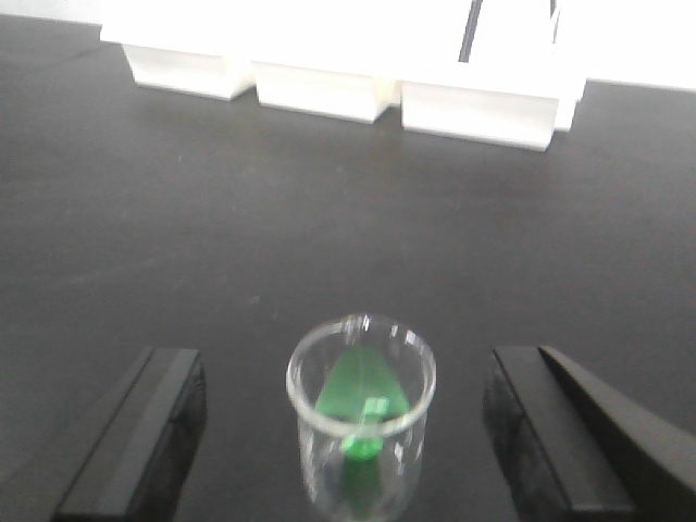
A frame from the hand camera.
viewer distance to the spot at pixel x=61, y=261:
33.6 cm
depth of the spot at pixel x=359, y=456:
17.5 cm
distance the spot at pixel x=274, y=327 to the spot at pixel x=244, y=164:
19.7 cm
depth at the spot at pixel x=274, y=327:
28.4 cm
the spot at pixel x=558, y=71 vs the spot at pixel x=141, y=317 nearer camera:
The spot at pixel x=141, y=317
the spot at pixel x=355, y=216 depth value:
37.3 cm
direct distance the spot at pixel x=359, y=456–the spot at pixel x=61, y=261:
25.0 cm
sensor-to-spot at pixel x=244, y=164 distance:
44.1 cm
